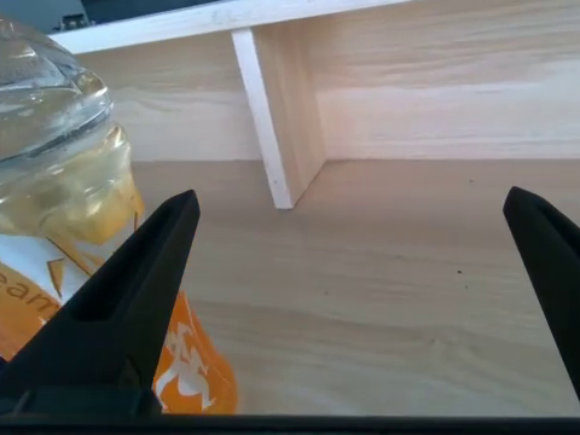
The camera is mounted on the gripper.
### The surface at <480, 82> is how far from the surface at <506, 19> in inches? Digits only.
2.1

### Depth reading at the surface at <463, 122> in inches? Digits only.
14.2

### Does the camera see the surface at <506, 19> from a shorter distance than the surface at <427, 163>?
yes

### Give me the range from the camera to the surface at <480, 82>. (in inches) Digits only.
13.2

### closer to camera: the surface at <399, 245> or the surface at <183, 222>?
surface at <183, 222>

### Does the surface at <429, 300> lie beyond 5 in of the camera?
yes

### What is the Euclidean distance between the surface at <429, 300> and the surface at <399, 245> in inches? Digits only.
2.3

